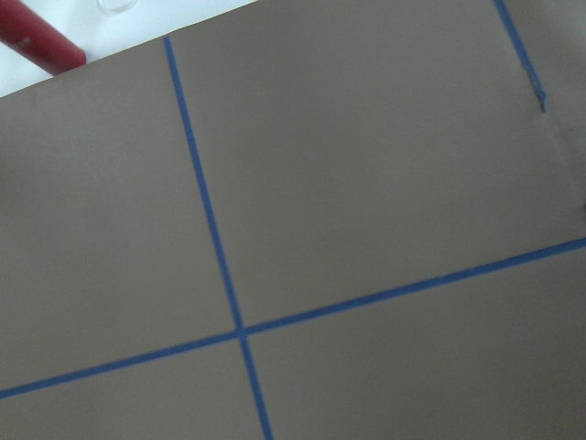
Where along the depth axis is the point at (181, 147), counting from the camera? In centimeters, please. Just the number.
49.2
What distance is the point at (289, 77) from the camera at? In centimeters, please. Just the number.
48.6
The point at (466, 366) — depth? In centimeters, please. Just the number.
42.4
Camera-to-point at (22, 181) range? In centimeters, please. Just the number.
51.5
need distance the point at (181, 147) to the point at (476, 346)
In centimeters, please. Just the number.
38.3
